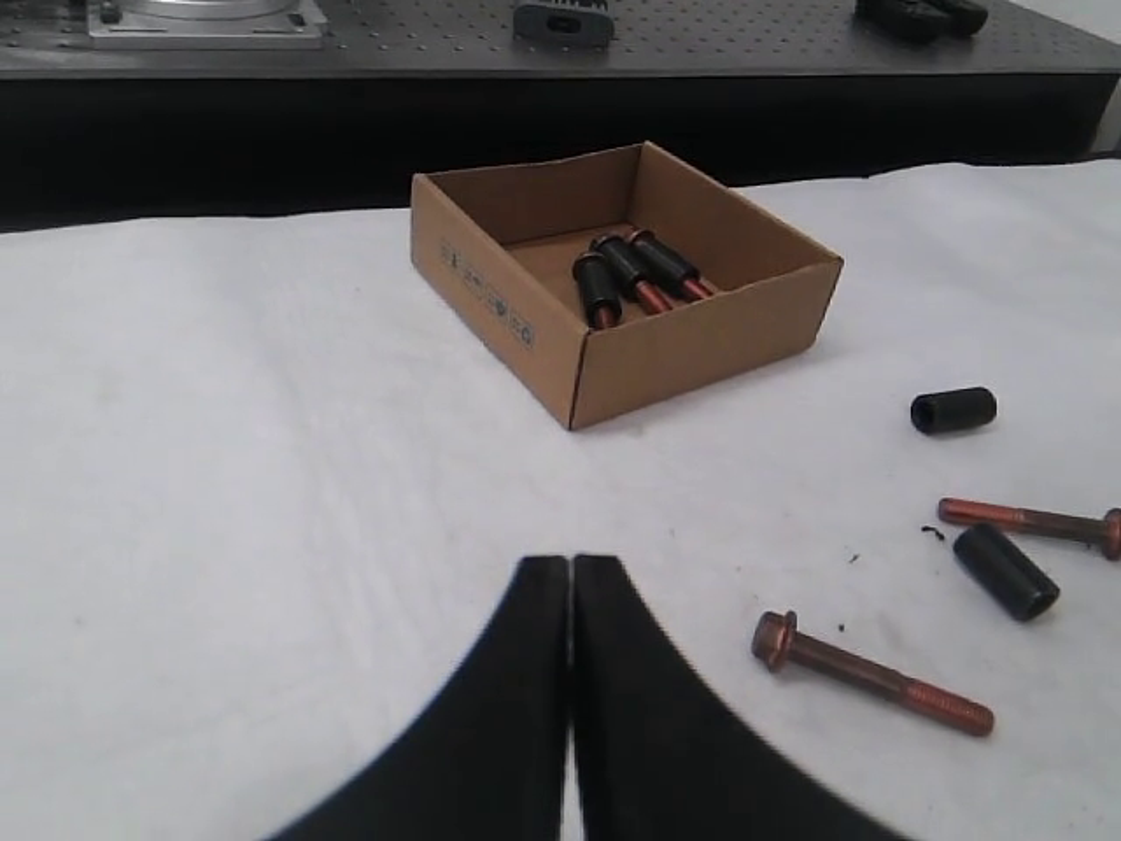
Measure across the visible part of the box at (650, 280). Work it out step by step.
Actual span ≈ 17.4 cm
Endpoints: (454, 308), (836, 255)
Span in pixels = sqrt((836 - 454)^2 + (308 - 255)^2) = 386 px
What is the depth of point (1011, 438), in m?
0.383
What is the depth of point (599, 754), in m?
0.080
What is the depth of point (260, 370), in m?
0.353
